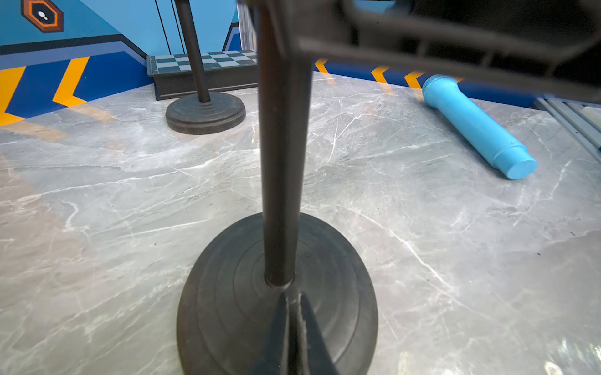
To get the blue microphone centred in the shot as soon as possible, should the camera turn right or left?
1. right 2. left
1. right
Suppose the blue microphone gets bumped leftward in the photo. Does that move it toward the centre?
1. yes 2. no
1. yes
